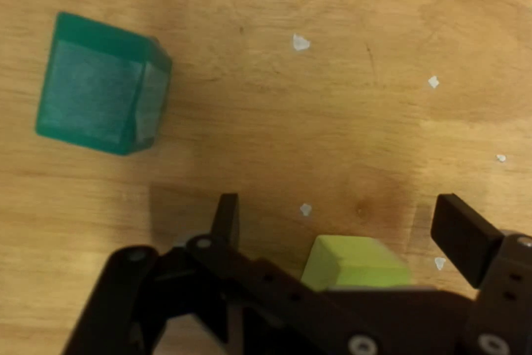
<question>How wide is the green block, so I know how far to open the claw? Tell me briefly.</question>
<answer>That'd be about 4.3 centimeters.</answer>
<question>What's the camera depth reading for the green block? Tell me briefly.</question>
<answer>It's 11.4 centimeters away.</answer>
